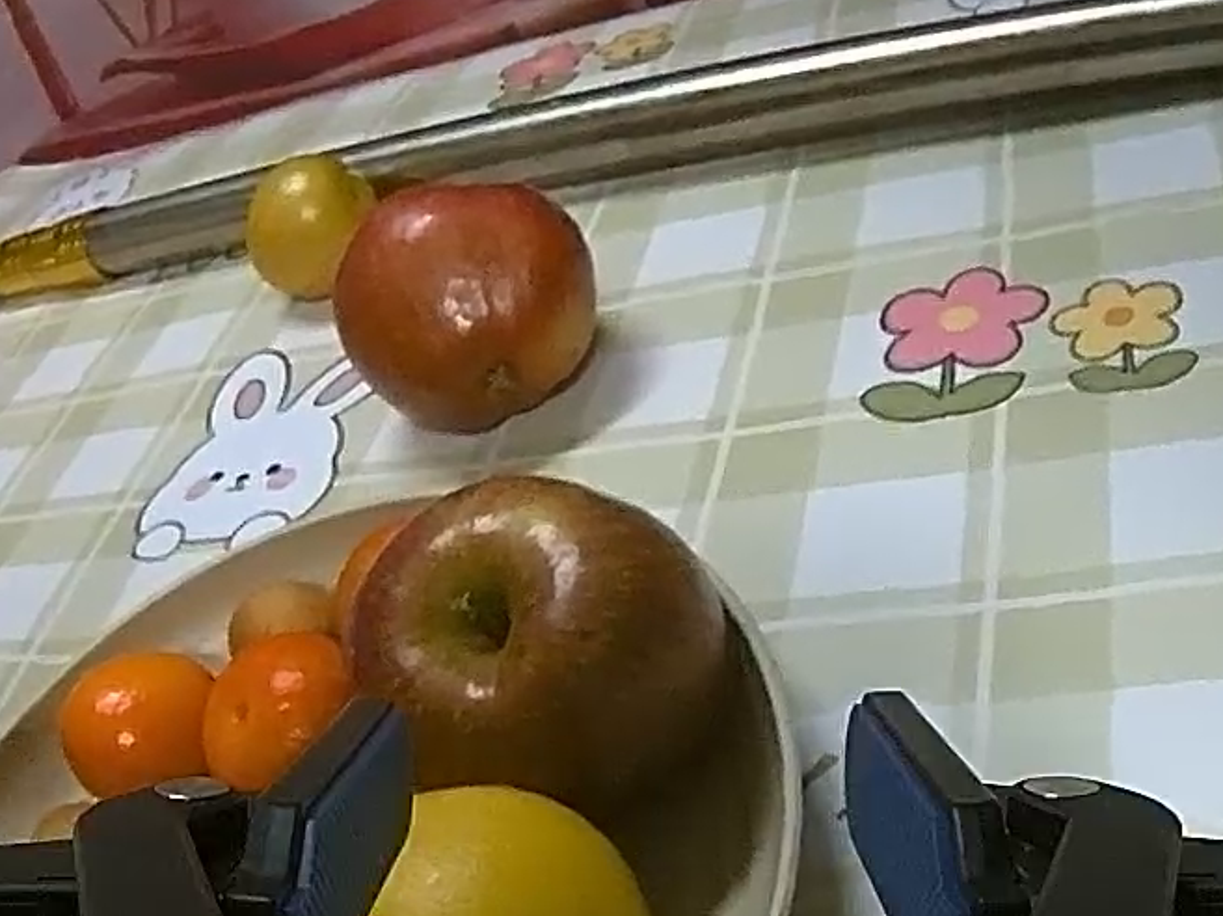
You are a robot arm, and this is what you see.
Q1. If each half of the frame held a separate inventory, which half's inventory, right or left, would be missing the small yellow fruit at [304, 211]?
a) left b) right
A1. b

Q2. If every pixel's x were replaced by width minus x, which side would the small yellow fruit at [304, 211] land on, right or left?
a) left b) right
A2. b

